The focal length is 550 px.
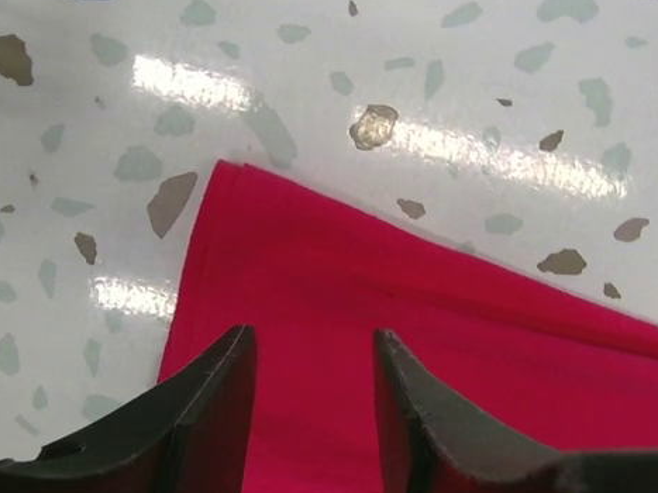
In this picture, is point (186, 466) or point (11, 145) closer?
point (186, 466)

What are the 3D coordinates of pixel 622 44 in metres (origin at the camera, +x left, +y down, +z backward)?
(-0.108, -0.074, -0.197)

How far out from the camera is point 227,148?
0.660ft

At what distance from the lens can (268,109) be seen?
0.653 ft

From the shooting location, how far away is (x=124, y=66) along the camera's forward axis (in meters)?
0.20

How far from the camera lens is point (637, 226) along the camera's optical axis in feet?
0.69

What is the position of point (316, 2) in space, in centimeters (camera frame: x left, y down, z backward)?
(0.4, -8.6, -19.3)

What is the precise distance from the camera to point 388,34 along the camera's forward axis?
0.20 meters

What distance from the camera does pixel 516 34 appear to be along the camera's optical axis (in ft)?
0.64

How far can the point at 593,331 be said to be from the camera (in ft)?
0.70

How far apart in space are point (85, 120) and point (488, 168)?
148 millimetres

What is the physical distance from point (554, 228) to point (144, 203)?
156 mm

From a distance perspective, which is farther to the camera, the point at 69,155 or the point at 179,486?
the point at 69,155

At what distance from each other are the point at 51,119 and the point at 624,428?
25.3 cm

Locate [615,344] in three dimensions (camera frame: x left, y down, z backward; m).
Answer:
(-0.114, 0.039, -0.214)

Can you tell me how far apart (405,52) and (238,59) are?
0.06 meters

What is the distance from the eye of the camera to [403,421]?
85 millimetres

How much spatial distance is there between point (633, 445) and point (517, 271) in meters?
0.09

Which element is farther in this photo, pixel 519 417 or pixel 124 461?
pixel 519 417

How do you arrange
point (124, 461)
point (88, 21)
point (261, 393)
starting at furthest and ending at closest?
point (261, 393), point (88, 21), point (124, 461)

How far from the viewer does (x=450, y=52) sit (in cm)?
19.7

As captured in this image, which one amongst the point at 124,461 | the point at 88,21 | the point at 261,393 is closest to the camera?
the point at 124,461

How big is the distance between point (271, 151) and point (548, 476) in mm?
176
